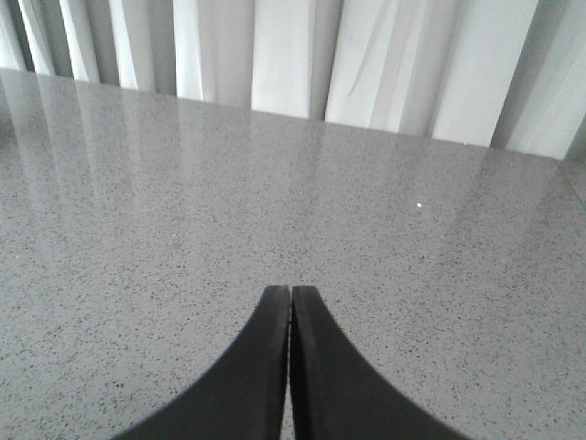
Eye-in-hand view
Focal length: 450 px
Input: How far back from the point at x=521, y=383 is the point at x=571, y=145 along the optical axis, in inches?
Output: 13.3 inches.
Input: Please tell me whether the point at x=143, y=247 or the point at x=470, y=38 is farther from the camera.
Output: The point at x=470, y=38.
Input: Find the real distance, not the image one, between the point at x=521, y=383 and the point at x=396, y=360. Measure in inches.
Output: 4.2 inches.
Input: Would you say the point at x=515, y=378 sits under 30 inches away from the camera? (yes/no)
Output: Yes.
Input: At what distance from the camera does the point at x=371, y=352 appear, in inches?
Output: 15.8 inches.
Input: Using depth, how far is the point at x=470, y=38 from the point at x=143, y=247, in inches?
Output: 21.1 inches.
